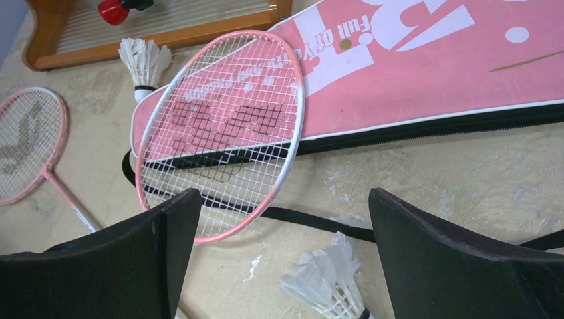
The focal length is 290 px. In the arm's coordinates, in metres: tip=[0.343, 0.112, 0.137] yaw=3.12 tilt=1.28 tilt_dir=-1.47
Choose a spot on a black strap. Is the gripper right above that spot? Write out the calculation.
Black strap: at (308, 220)
Where the gripper would land: (336, 225)
Error right in the image ≈ -0.027 m
Error up in the image ≈ 0.006 m
Image right, in the arm's axes = (cos(yaw), sin(yaw)) = (cos(3.12), sin(3.12)) = (-1.000, 0.022)
Image up, in the arm's axes = (-sin(yaw), cos(yaw)) = (-0.022, -1.000)
Move = error right * image right + error up * image up = -0.027 * (-1.000, 0.022) + 0.006 * (-0.022, -1.000) = (0.027, -0.007) m
New position = tip + move = (0.343, 0.112) + (0.027, -0.007) = (0.370, 0.105) m
Distance to move = sqrt(0.027^2 + (-0.007)^2) = 0.028 m
Lined up (within 0.02 m)? 0.028 >= 0.02, so no
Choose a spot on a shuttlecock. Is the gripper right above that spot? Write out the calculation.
Shuttlecock: at (145, 60)
Where the gripper would land: (336, 225)
Error right in the image ≈ -0.229 m
Error up in the image ≈ 0.219 m
Image right, in the arm's axes = (cos(yaw), sin(yaw)) = (cos(3.12), sin(3.12)) = (-1.000, 0.022)
Image up, in the arm's axes = (-sin(yaw), cos(yaw)) = (-0.022, -1.000)
Move = error right * image right + error up * image up = -0.229 * (-1.000, 0.022) + 0.219 * (-0.022, -1.000) = (0.224, -0.224) m
New position = tip + move = (0.343, 0.112) + (0.224, -0.224) = (0.567, -0.112) m
Distance to move = sqrt(0.224^2 + (-0.224)^2) = 0.317 m
Lined up (within 0.02 m)? 0.317 >= 0.02, so no
